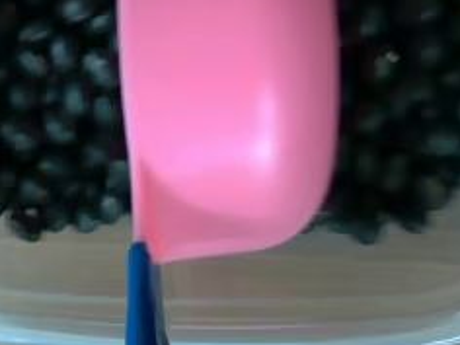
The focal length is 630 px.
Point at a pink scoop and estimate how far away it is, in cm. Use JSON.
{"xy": [229, 67], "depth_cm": 12.3}
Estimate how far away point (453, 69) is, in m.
0.14
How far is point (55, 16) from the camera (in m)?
0.14
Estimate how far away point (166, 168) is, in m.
0.13
